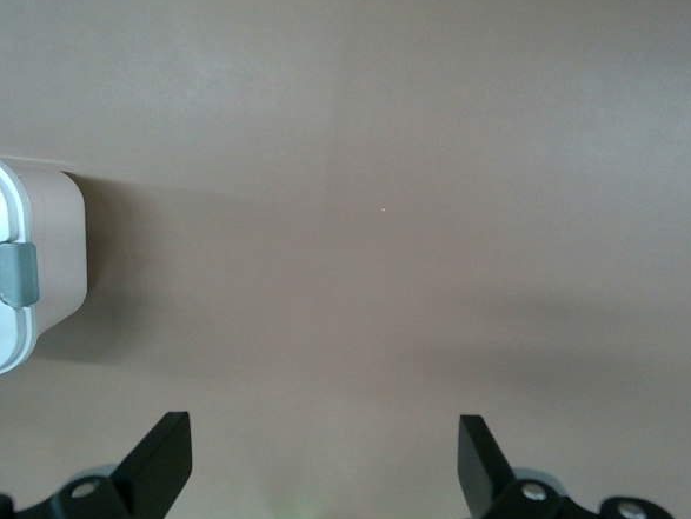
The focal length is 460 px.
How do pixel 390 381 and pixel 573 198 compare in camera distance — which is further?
pixel 390 381

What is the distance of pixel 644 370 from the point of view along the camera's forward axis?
1.943 feet

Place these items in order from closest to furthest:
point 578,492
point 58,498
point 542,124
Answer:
1. point 58,498
2. point 542,124
3. point 578,492

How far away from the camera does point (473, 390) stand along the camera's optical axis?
614mm

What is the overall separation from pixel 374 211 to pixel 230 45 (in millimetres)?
262

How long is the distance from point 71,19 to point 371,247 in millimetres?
451

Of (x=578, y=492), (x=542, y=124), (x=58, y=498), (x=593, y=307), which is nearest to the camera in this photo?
(x=58, y=498)

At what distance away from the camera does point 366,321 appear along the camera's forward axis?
0.603m

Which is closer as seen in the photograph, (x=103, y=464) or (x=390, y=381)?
(x=390, y=381)

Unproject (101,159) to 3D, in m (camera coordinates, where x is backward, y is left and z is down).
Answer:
(-0.581, 0.307, -0.126)

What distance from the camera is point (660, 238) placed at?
21.88 inches

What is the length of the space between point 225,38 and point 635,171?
51.9cm

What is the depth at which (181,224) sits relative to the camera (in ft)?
1.942

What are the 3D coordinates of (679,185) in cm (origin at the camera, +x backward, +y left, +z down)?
(-54.1, -41.0, -9.1)

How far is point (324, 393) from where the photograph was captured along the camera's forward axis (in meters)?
0.629

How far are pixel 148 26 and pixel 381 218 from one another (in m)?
0.360

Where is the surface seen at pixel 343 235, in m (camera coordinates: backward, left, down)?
(-0.581, 0.003, -0.030)

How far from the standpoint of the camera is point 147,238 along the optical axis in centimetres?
59.9

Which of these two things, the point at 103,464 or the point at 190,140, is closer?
the point at 190,140

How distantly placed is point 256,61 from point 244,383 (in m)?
0.418

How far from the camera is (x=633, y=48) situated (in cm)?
51.4

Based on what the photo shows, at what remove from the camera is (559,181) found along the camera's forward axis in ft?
1.804

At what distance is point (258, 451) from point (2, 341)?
1.148ft
